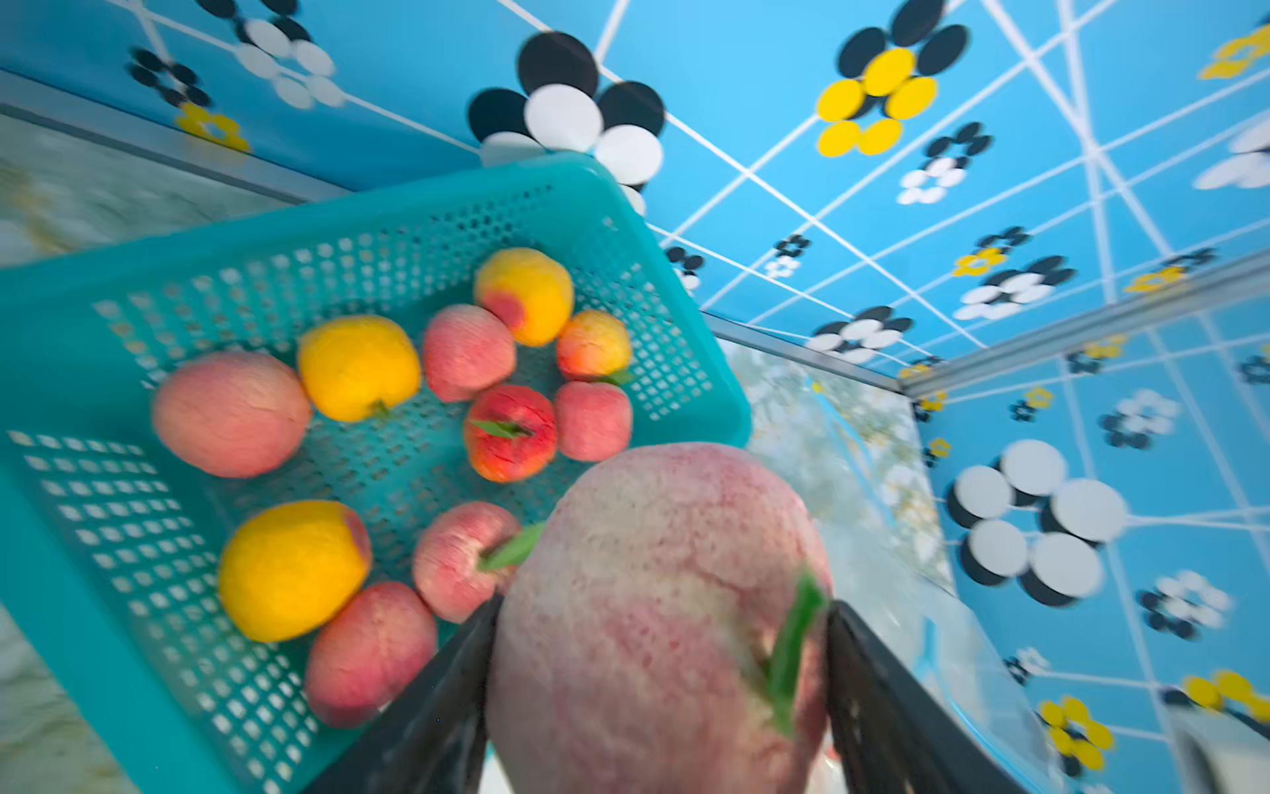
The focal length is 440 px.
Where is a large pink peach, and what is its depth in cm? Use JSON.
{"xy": [231, 411], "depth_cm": 23.2}
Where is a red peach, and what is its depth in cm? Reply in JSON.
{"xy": [469, 345], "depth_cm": 31.2}
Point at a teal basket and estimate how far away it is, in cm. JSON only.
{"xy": [152, 701], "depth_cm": 16.5}
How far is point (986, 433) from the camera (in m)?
0.747
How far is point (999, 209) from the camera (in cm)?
43.7
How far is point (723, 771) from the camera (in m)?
0.068
